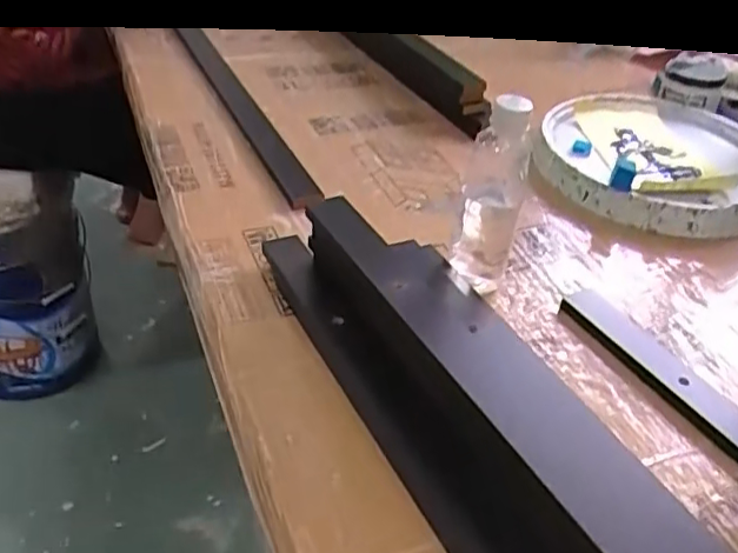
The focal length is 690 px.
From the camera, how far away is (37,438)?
51.64 inches

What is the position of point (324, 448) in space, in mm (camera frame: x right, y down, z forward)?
(-30, 116, 470)

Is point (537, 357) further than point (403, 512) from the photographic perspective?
Yes

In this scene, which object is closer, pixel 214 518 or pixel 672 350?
pixel 672 350

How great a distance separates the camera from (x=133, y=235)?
3.833 ft

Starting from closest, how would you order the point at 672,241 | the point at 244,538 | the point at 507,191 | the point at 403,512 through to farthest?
the point at 403,512 < the point at 507,191 < the point at 672,241 < the point at 244,538

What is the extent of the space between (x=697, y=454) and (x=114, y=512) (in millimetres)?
999

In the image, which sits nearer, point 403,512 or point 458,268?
point 403,512

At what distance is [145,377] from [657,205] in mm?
952

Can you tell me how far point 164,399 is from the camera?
1.255 m

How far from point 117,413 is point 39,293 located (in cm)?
27.0

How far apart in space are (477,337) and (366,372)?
0.290 feet

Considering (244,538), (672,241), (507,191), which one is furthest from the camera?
(244,538)

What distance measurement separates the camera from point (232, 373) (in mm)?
510

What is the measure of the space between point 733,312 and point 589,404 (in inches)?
7.54

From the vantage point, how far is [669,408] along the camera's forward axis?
0.532 meters

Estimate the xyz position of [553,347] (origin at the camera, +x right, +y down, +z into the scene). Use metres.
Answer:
(0.155, 0.060, 0.575)

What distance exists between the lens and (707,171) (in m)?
0.737

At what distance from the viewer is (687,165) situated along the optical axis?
0.761 meters

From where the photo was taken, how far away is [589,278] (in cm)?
63.8

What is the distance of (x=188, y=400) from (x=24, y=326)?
0.293 metres

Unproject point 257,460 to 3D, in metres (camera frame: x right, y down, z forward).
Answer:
(-0.077, 0.127, 0.481)

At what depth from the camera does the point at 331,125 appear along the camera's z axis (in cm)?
80.7
